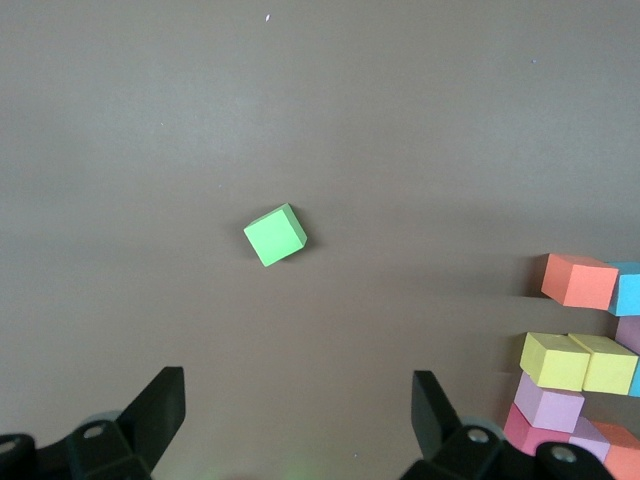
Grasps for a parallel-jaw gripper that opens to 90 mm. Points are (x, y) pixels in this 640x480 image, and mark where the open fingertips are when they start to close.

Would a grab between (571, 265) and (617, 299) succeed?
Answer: No

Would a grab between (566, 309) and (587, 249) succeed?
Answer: Yes

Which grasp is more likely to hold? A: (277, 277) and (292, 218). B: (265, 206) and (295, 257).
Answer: B

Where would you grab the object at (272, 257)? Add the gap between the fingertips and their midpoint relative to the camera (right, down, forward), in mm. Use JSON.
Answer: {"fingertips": [[263, 204], [291, 261]], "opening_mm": 89, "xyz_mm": [-64, -15, 546]}

